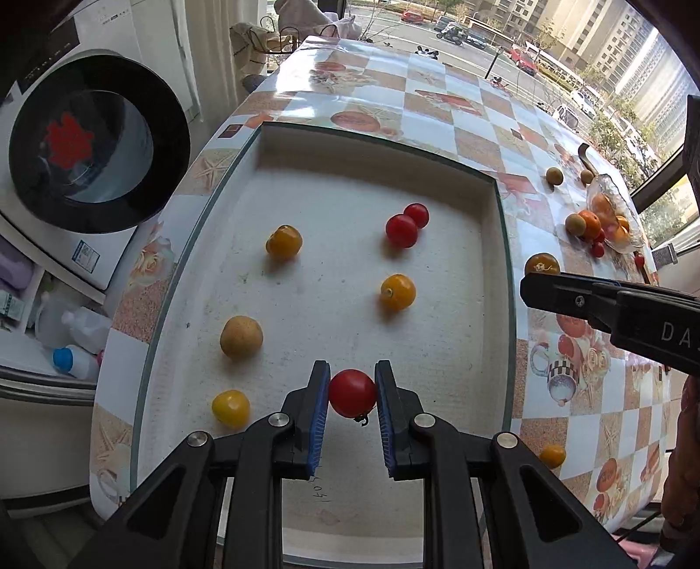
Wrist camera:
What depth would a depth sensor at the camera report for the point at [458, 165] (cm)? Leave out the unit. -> 19.6
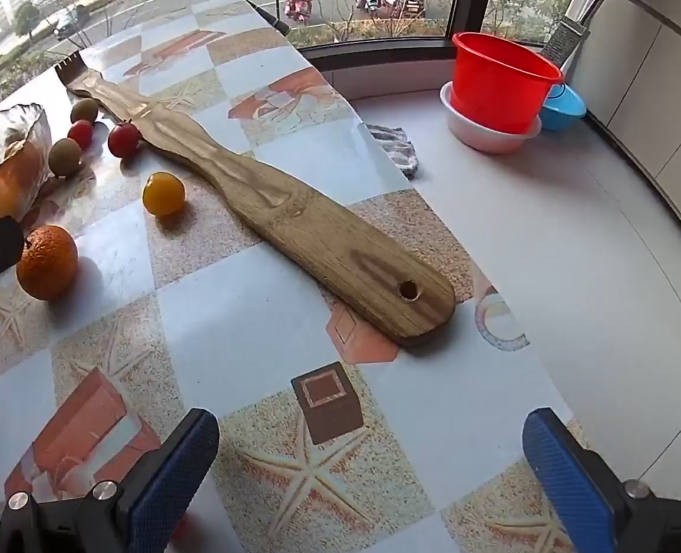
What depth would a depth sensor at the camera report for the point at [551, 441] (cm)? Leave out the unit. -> 8.2
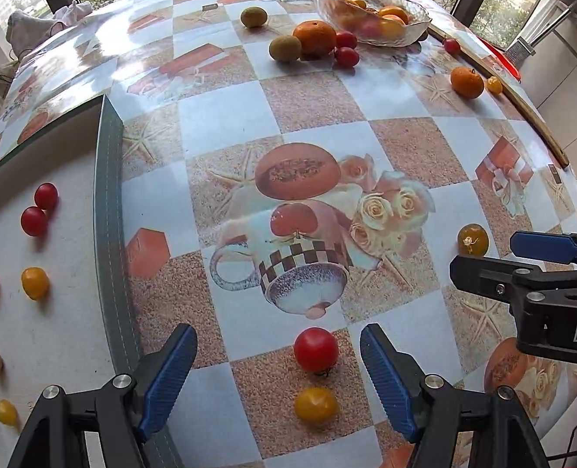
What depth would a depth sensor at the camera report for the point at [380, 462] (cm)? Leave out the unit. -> 10.7
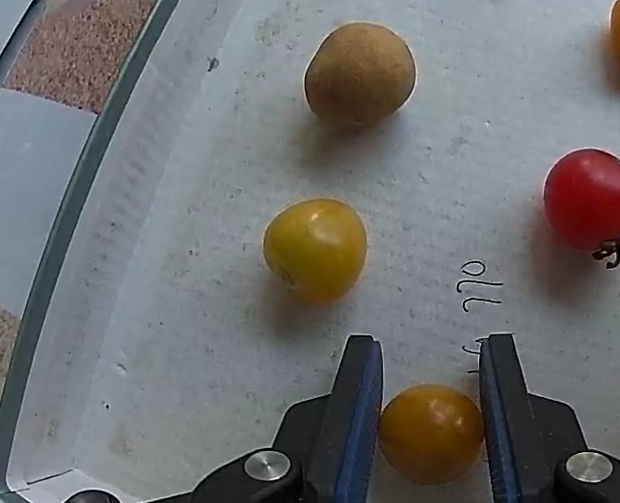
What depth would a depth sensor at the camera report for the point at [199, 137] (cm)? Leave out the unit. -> 15.4
